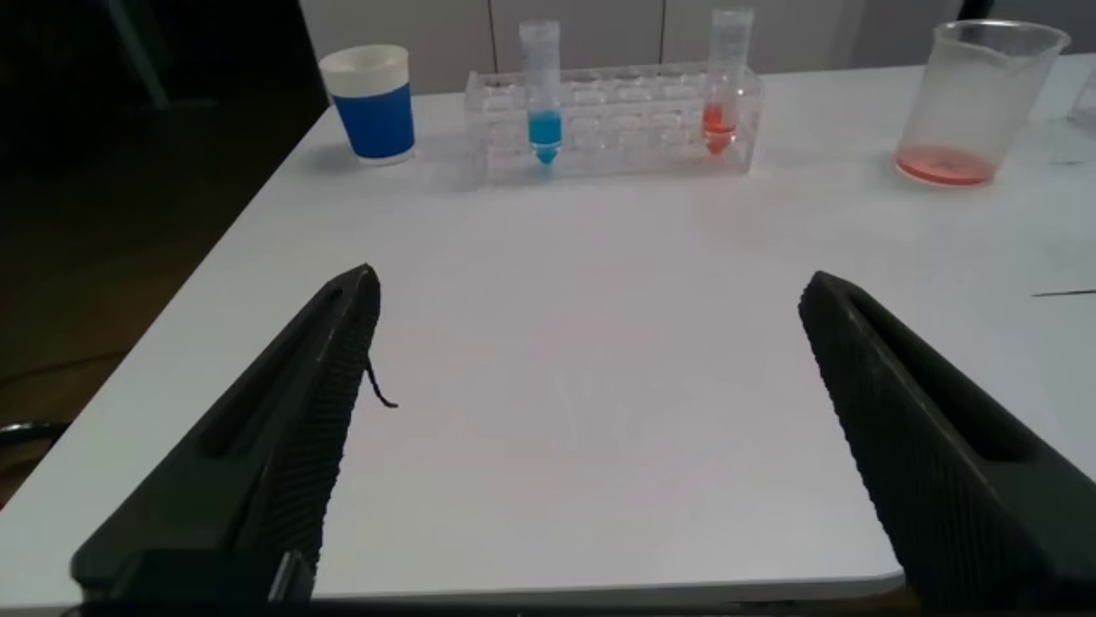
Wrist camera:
> Does a push to the right in the image carry the cup toward or away from the blue-pigment test tube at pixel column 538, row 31?
toward
> If the photo were rotated 90 degrees clockwise, would the cup appear below or above the blue-pigment test tube?
above
